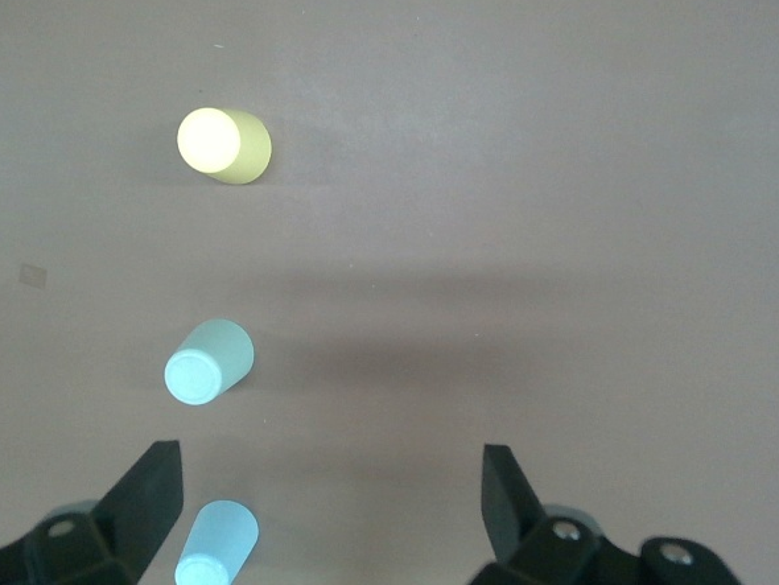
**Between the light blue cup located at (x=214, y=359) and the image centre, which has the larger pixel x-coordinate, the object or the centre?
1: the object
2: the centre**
2

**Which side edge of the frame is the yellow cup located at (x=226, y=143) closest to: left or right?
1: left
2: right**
1

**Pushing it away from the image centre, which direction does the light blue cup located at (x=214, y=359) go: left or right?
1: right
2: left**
2

